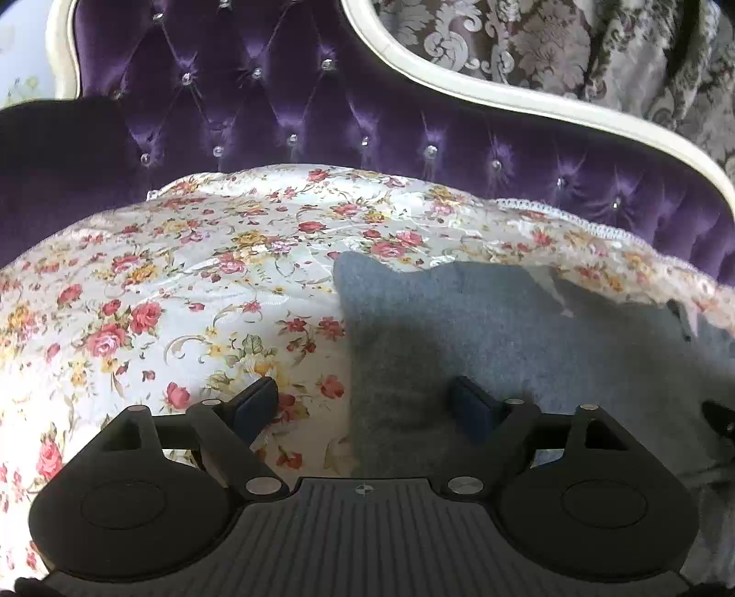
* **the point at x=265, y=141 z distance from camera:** 0.423 m
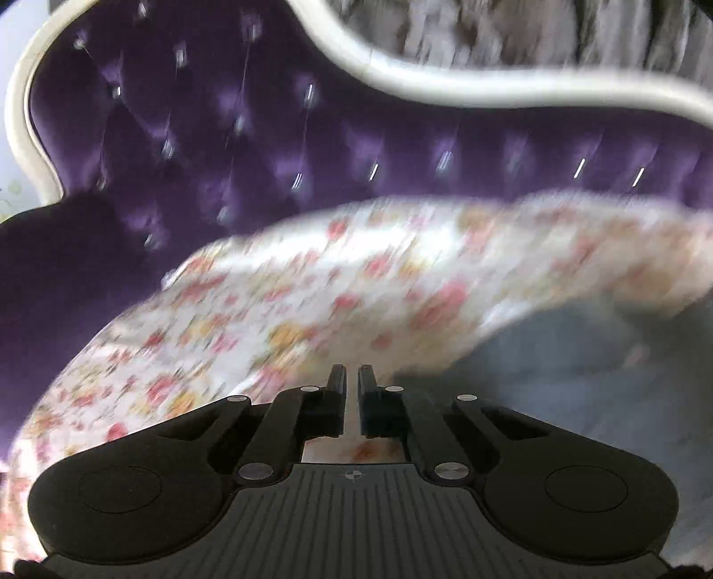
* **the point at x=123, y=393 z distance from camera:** 0.210 m
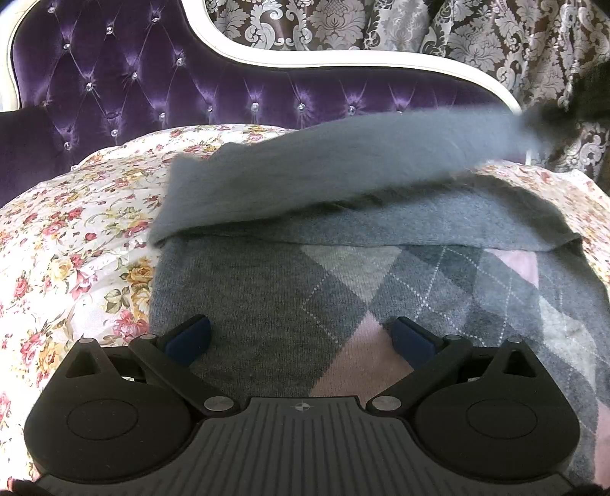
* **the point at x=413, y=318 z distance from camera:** 0.138 m
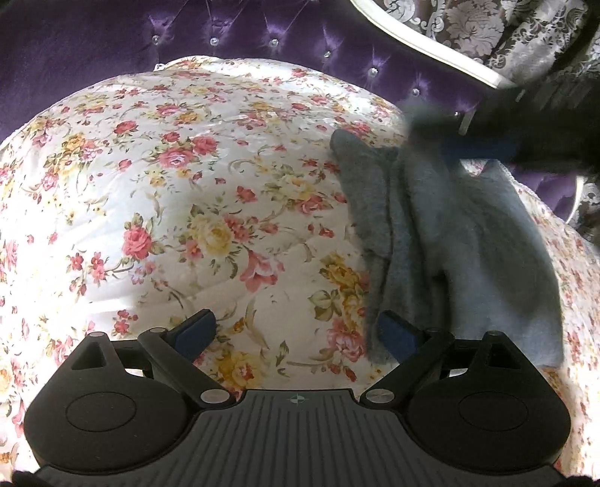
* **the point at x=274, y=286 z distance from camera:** 0.157 m
